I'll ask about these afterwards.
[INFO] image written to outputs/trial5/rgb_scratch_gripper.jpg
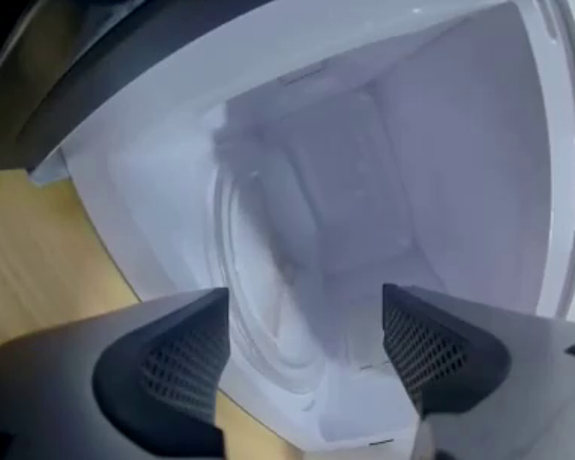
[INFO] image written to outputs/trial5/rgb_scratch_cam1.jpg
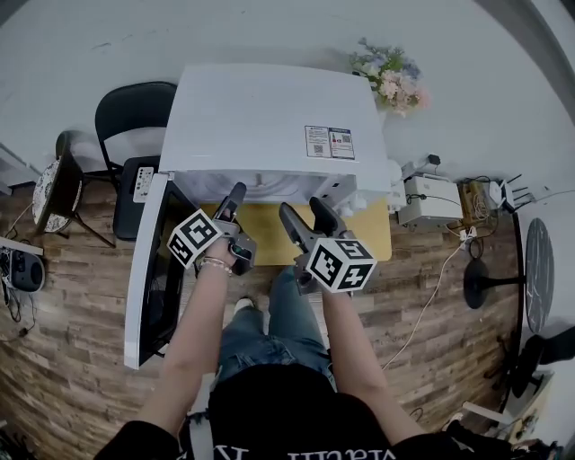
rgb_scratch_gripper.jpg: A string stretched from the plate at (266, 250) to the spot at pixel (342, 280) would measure 180 millimetres.
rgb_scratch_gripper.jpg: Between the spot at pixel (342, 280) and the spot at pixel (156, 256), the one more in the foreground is the spot at pixel (156, 256).
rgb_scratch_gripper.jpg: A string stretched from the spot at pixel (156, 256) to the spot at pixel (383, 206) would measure 324 millimetres.
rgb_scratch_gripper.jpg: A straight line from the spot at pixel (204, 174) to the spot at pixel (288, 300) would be 171 millimetres long.
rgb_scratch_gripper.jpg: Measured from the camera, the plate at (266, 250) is 238 millimetres away.
